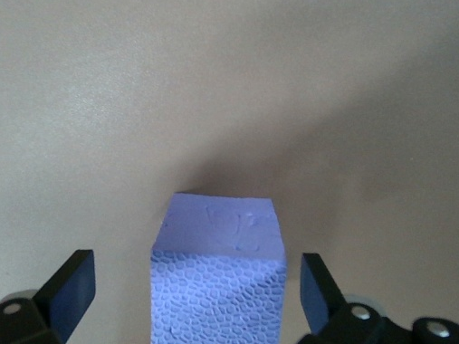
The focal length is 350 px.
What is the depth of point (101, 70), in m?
0.194
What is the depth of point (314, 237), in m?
0.211
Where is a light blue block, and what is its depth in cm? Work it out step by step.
Location: (218, 256)
Edges: (151, 272), (285, 272)
Span in the image = 285 − 151 = 134 px
True span ≈ 5.8 cm
Depth = focal length × true span / span in the image = 350 × 5.8 / 134 = 15.1 cm
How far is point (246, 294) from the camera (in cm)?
15.2
